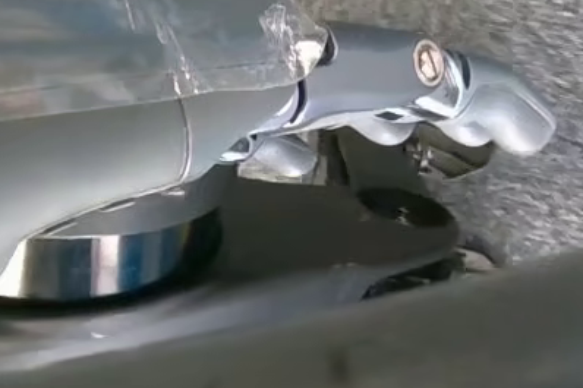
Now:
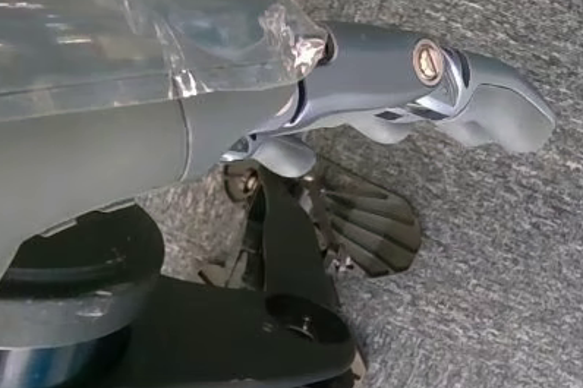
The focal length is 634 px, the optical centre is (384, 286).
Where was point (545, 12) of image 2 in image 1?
out of view
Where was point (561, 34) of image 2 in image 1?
out of view
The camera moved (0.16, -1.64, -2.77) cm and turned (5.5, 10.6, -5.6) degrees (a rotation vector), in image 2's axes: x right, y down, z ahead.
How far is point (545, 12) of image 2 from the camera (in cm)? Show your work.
In image 1: out of view, so can't triangulate
Depth ≈ 57.6 cm
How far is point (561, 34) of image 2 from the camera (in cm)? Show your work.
In image 1: out of view, so can't triangulate
Depth ≈ 58.0 cm
